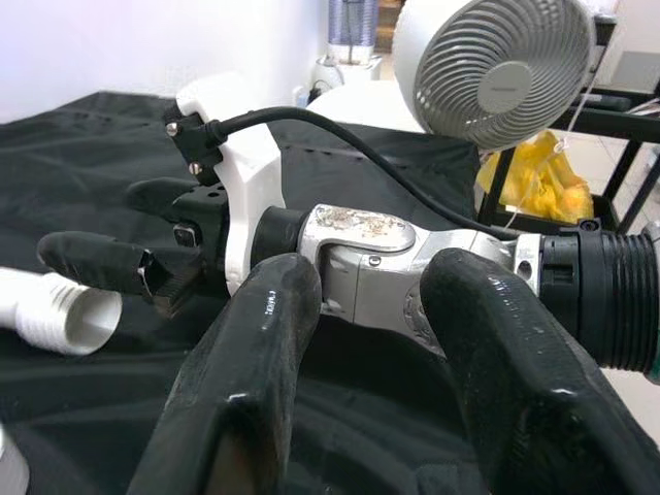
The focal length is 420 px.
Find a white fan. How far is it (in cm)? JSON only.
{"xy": [495, 62], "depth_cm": 51.3}
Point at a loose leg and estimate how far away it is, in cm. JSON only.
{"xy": [52, 310], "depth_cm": 22.4}
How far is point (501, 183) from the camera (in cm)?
93.3
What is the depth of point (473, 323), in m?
0.074
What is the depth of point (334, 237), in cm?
18.8
